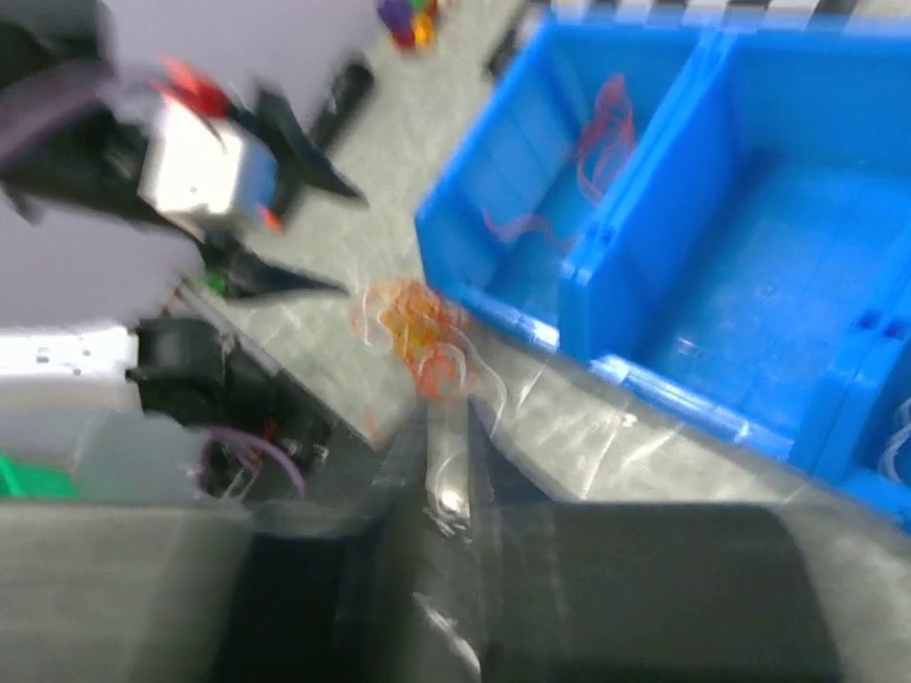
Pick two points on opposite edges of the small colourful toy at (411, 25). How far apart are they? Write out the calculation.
Actual size ≈ 6.3 cm
Edge pixels: (386, 25), (434, 25)
Size in pixels = 434 − 386 = 48 px
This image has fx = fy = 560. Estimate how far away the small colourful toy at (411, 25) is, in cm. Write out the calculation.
Depth = focal length × actual size ÷ size in pixels = 560 × 6.3 ÷ 48 = 73.5 cm
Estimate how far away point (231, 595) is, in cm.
3.7
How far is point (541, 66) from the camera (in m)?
0.453
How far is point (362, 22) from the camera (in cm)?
80.6
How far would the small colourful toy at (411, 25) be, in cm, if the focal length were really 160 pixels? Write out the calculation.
Depth = focal length × actual size ÷ size in pixels = 160 × 6.3 ÷ 48 = 21.0 cm
